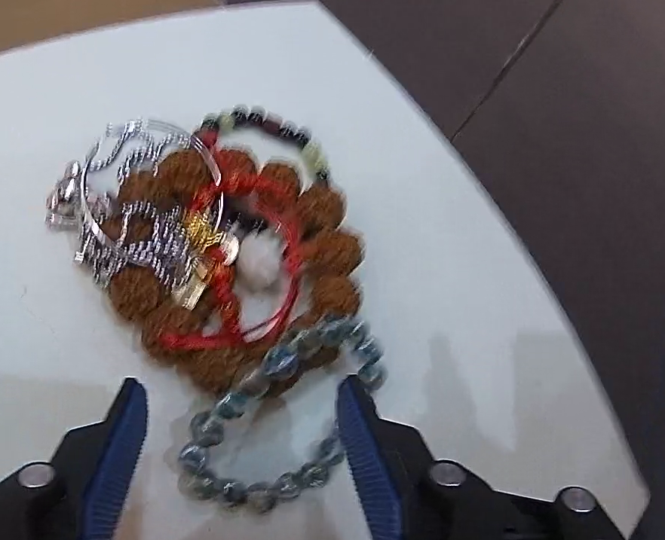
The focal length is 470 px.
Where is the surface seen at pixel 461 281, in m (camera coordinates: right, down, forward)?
(0.059, 0.005, 0.205)

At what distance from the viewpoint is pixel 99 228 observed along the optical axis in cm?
13.9

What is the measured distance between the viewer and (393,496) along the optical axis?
0.079 m

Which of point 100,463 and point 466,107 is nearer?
point 100,463

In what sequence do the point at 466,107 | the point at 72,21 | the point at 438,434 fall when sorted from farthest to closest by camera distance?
the point at 72,21
the point at 466,107
the point at 438,434

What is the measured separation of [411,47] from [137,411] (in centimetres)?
68.8

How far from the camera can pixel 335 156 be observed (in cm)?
21.1

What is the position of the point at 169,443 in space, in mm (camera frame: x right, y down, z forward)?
(-49, 54, 130)

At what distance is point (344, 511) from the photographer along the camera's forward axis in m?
0.142

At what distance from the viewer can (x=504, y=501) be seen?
0.080 meters

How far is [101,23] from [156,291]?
966mm

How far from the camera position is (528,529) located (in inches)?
2.86

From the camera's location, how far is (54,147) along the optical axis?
0.519 feet

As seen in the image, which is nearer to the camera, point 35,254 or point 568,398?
point 35,254

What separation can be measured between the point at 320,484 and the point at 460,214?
0.470ft

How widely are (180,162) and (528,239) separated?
561mm

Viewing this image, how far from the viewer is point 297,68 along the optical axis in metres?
0.231

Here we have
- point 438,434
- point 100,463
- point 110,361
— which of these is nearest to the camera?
point 100,463

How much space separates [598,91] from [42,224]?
0.564 meters

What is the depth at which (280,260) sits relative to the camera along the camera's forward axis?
16.2cm

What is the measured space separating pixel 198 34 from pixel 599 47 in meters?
0.464

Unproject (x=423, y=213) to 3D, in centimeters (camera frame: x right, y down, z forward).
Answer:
(4.3, -2.6, 21.4)

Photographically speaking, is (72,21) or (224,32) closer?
(224,32)
